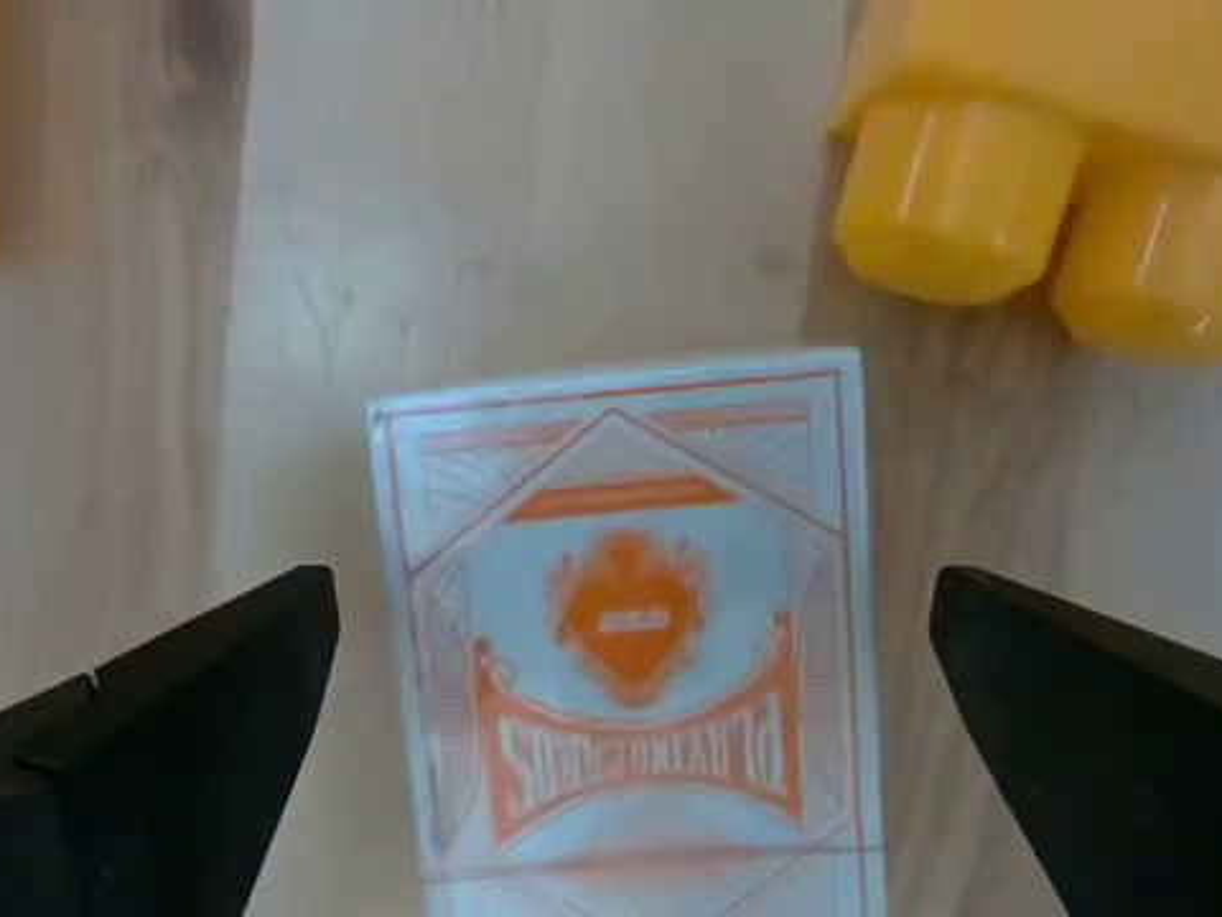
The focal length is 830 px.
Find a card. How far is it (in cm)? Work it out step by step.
Pixel: (622, 508)
Opposite edges: (399, 655), (872, 632)
Apparent size = √((872 - 399)² + (655 - 632)²) = 474 px
True size ≈ 6.9 cm
Depth = focal length · true size / apparent size = 830 · 6.9 / 474 = 12.1 cm
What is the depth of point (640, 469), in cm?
11.4
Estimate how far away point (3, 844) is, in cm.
5.2
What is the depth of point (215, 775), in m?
0.077
